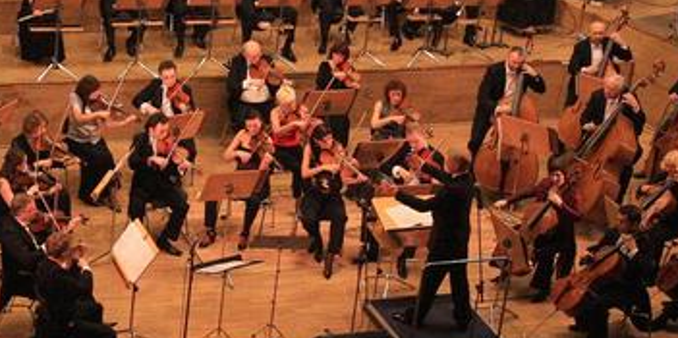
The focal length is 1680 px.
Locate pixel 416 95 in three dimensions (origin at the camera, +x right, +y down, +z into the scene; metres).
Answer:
(0.77, -0.73, 16.82)

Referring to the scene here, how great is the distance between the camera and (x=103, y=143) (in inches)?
563

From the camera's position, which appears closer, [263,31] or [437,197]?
[437,197]

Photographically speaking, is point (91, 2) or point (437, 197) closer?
point (437, 197)

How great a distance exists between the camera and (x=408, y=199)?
38.9 ft

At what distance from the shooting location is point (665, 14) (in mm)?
18418

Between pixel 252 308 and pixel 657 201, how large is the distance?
129 inches

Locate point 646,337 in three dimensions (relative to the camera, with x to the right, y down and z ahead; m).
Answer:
(2.36, 1.30, 13.11)

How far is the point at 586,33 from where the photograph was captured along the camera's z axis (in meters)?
18.2

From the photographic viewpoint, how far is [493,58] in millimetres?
17161

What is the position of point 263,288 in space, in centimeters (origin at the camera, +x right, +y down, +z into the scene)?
(-60, 95, 1333)

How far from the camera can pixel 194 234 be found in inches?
555

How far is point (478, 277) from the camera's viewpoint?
45.5ft

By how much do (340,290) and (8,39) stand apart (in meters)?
5.08

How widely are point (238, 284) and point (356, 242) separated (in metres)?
1.35

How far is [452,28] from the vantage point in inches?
710

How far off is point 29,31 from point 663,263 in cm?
619

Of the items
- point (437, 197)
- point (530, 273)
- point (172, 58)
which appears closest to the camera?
point (437, 197)

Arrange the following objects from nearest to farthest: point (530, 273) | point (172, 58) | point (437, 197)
point (437, 197), point (530, 273), point (172, 58)

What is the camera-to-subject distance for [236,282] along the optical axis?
13.4 m

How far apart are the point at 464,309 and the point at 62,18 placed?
218 inches

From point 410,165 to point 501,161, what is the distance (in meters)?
1.32
